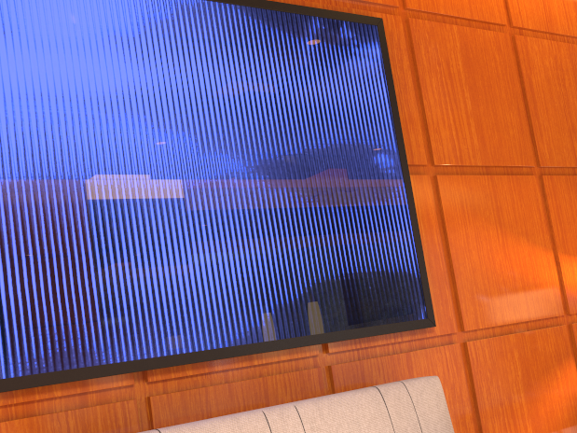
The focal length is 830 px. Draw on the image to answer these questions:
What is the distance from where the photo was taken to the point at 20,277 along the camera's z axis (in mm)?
2673

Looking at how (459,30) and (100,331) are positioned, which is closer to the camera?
(100,331)

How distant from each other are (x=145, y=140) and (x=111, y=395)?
0.91 metres

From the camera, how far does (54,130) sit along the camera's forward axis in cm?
285

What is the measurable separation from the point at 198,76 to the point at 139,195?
1.85 ft

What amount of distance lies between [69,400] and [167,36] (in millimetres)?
1392

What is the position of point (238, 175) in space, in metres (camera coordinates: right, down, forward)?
(-0.20, -0.16, 3.23)

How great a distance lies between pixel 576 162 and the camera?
4.59 metres

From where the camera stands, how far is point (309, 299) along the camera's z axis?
10.8 feet

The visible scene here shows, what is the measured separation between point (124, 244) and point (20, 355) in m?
0.51

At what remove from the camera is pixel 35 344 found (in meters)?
2.65

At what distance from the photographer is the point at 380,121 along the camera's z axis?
3.73 metres

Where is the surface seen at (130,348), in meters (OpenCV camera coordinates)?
(-0.54, 0.45, 2.83)

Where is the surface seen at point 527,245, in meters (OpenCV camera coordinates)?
(1.22, 0.15, 4.19)

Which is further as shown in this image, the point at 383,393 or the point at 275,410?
the point at 383,393

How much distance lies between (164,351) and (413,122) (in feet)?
5.63

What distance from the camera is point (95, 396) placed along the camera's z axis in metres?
2.80

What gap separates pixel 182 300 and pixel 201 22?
111cm

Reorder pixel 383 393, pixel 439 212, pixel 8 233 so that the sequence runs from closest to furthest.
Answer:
pixel 8 233 → pixel 383 393 → pixel 439 212

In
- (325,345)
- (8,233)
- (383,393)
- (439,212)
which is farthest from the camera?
(439,212)

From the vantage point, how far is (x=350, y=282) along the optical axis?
3425 mm

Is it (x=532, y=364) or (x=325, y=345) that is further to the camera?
(x=532, y=364)

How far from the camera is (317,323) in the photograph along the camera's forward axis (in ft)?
10.8
